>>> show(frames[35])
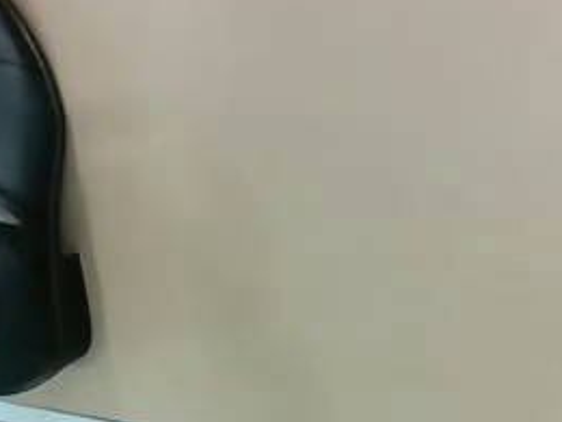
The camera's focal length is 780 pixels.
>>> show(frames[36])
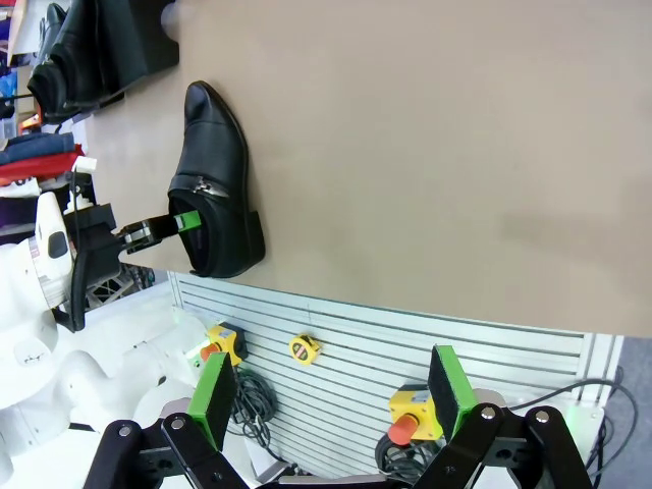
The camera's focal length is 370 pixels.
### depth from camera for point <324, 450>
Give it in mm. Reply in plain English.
About 809 mm.

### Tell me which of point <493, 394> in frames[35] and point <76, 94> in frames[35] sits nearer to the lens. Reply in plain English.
Point <493, 394> in frames[35].

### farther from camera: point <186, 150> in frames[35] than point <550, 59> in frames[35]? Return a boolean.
true

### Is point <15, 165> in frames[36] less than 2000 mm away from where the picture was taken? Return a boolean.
true

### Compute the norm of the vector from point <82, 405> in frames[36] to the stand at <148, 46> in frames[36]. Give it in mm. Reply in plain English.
Somewhere around 739 mm.

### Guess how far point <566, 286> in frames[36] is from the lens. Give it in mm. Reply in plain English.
Close to 289 mm.

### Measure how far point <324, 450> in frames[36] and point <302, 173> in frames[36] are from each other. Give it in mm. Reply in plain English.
The distance is about 688 mm.

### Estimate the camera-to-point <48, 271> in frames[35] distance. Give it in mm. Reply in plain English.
460 mm or so.

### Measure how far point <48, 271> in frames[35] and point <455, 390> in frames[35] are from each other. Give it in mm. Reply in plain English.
Somewhere around 249 mm.

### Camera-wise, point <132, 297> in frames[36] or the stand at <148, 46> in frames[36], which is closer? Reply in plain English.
the stand at <148, 46> in frames[36]

